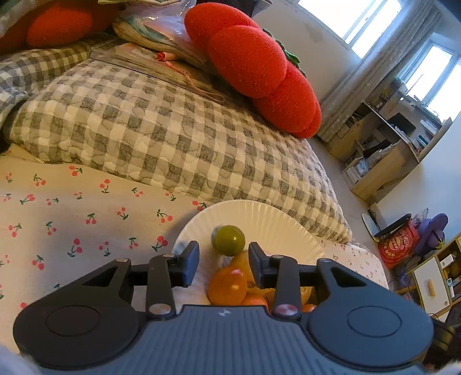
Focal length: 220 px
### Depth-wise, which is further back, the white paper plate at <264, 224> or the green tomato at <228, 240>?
white paper plate

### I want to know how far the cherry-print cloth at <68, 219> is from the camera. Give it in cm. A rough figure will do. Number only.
17

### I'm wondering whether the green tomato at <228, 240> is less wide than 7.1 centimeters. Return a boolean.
true

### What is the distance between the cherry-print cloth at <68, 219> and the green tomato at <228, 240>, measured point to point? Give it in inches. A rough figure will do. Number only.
6

